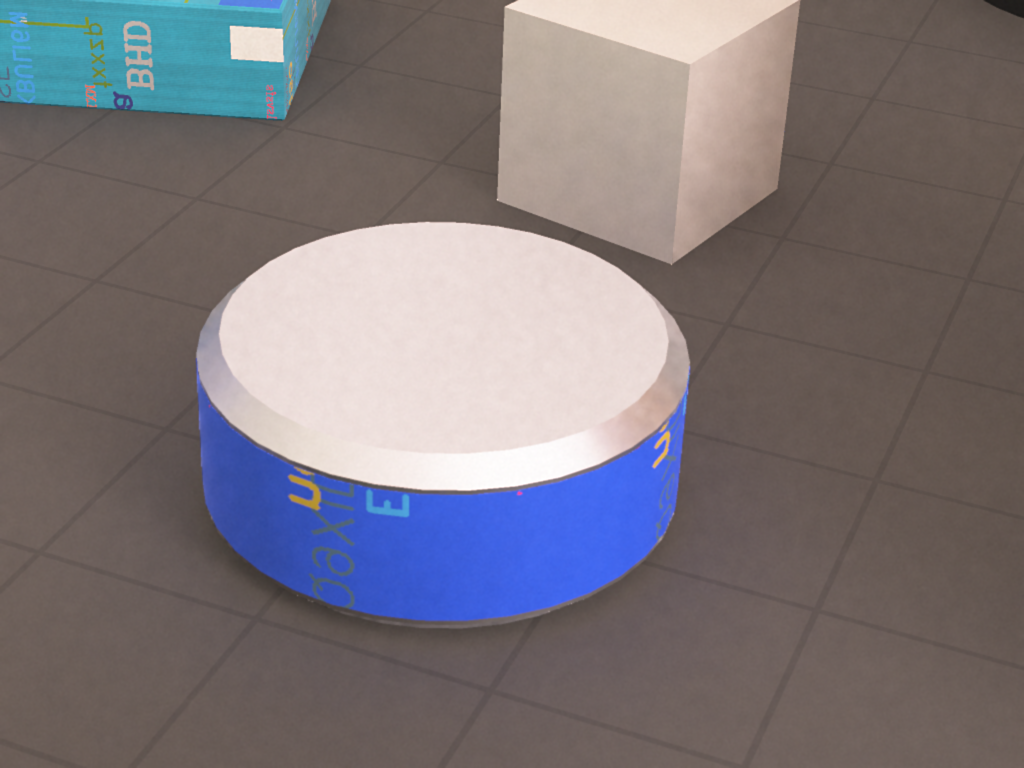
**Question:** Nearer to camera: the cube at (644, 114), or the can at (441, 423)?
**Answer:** can

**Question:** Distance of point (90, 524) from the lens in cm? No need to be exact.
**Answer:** 35

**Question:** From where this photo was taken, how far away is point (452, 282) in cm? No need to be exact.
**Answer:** 36

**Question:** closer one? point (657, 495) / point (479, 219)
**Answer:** point (657, 495)

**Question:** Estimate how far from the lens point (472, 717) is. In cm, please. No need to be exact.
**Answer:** 31

